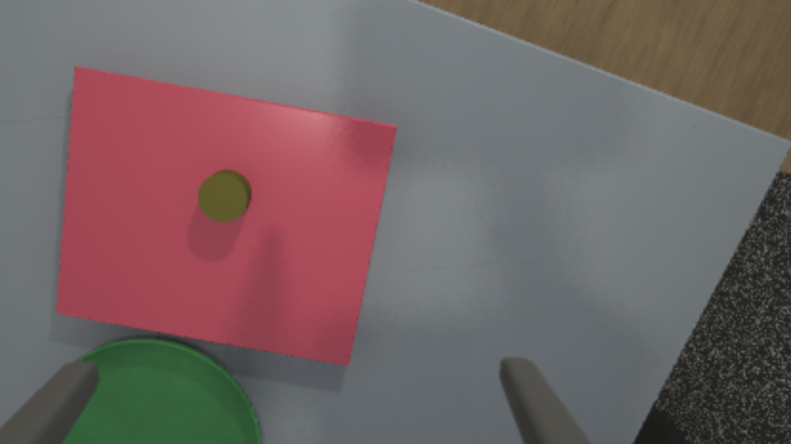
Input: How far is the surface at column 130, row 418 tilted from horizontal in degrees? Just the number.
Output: 0
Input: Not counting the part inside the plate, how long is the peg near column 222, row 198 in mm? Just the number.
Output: 15
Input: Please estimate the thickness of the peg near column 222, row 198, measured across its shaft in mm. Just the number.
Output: 27
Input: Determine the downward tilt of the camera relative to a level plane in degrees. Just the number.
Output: 76
